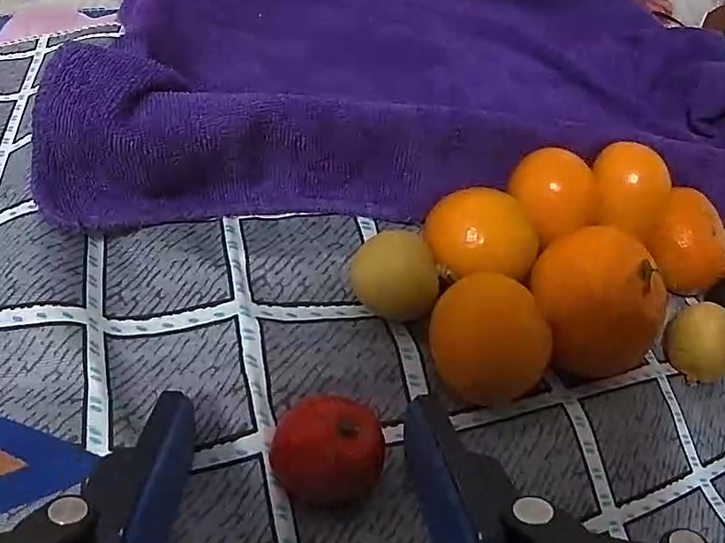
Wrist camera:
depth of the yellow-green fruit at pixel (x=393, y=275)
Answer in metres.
About 0.141 metres
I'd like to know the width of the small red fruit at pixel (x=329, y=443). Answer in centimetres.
About 2.4 centimetres
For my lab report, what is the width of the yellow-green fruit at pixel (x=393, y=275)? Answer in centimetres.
About 2.3 centimetres
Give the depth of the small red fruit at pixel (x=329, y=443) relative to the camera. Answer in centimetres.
About 10.5 centimetres
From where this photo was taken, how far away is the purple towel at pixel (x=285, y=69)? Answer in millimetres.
About 221 millimetres
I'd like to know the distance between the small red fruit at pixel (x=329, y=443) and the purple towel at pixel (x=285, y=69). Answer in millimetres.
About 168 millimetres
